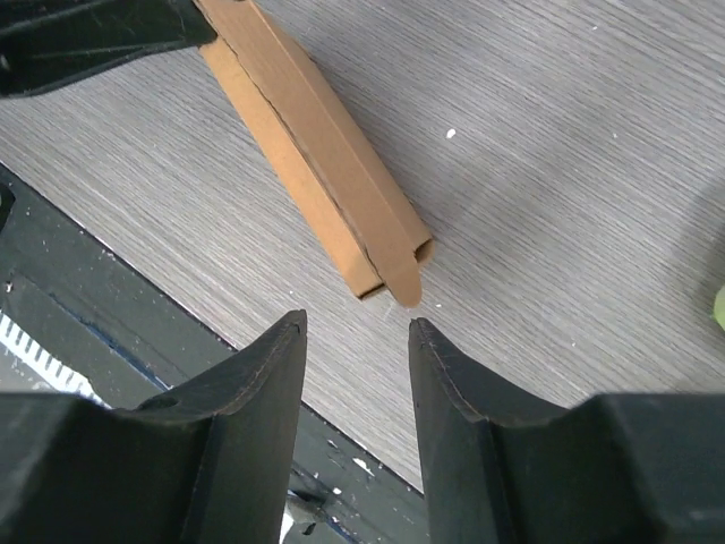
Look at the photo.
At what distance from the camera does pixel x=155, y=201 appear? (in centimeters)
29.8 cm
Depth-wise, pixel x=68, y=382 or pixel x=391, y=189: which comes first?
pixel x=391, y=189
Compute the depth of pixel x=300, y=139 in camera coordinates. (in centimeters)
17.0 cm
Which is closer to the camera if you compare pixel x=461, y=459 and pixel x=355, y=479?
pixel x=461, y=459
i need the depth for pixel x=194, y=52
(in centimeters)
27.3 cm
